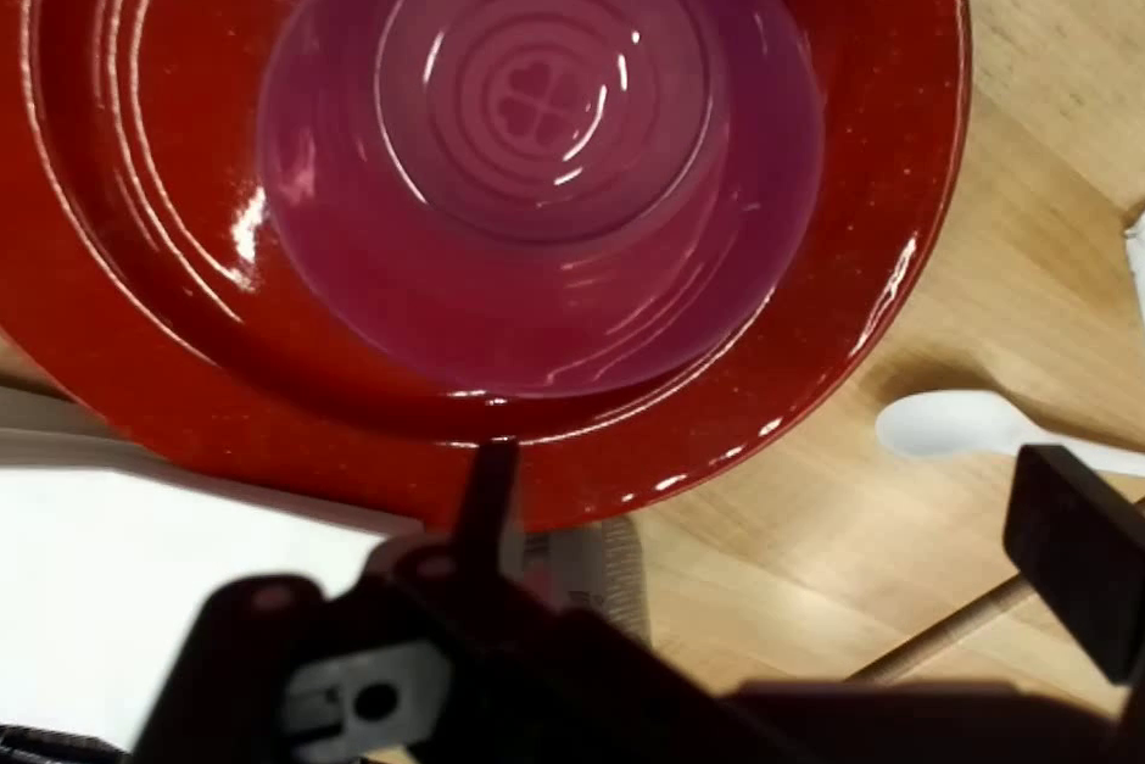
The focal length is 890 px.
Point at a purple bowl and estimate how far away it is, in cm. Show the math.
Location: (540, 169)
Edge pixels: (257, 170), (819, 170)
Size in pixels = 819 - 257 = 562 px
Real size ≈ 14.4 cm
Depth = focal length × real size / size in pixels = 890 × 14.4 / 562 = 22.8 cm
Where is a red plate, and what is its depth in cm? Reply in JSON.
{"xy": [893, 120], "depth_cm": 21.0}
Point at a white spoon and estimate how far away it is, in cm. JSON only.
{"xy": [955, 423], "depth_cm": 30.0}
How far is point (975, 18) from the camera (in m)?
0.218
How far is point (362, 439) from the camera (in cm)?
28.4
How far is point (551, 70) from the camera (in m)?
0.216
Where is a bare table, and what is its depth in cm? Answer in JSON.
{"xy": [832, 547], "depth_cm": 35.5}
